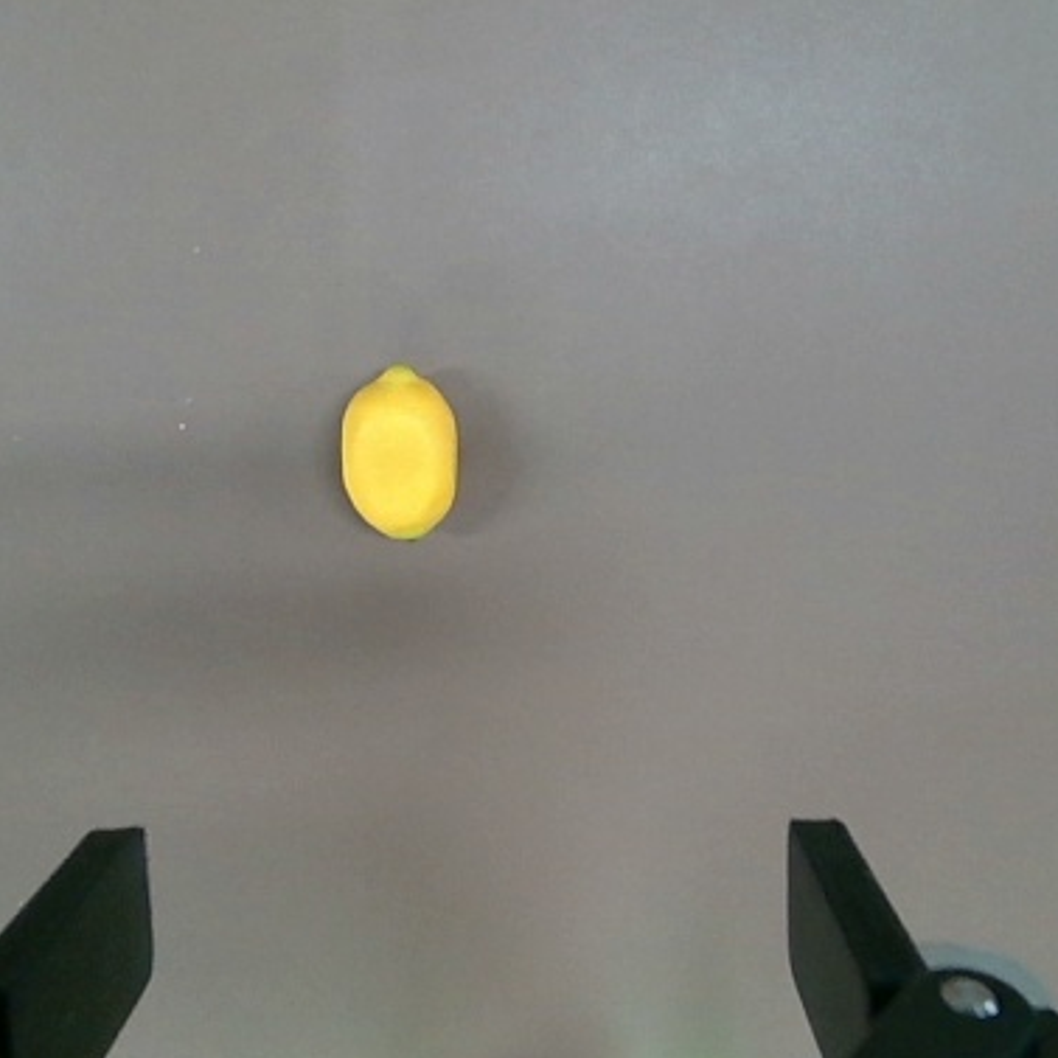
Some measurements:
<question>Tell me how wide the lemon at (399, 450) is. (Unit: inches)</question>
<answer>Close to 2.4 in.</answer>
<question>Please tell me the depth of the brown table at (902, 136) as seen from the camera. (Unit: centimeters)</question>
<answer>It's 57.2 cm away.</answer>
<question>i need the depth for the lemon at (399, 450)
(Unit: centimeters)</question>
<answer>Around 55.1 cm.</answer>
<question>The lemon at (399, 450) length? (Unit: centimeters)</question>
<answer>That's around 9.0 cm.</answer>
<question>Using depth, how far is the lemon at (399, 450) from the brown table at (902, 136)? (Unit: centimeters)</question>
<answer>That's roughly 31.1 cm.</answer>
